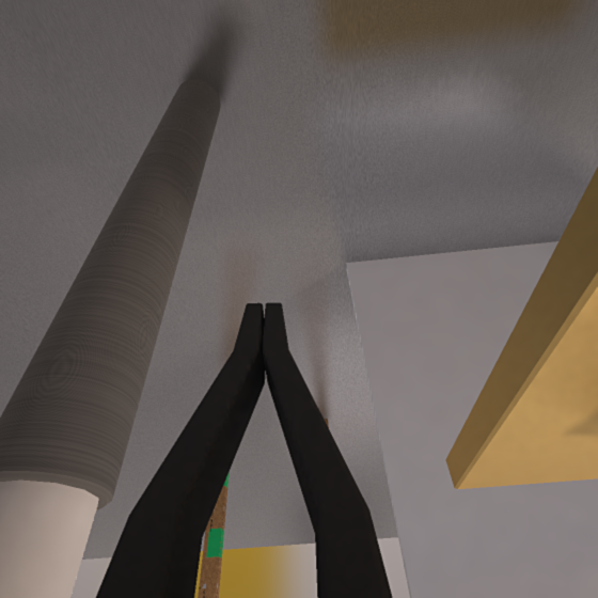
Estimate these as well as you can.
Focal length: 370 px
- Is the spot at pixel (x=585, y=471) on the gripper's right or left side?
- Right.
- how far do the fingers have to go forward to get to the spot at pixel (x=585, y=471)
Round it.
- 4 centimeters.
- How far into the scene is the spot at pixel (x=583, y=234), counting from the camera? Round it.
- 15 centimeters.
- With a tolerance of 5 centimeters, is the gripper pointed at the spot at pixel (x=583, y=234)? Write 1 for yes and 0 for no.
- 0
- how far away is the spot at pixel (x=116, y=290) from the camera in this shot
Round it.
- 34 centimeters.
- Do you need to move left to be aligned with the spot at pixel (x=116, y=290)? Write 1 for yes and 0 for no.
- 1
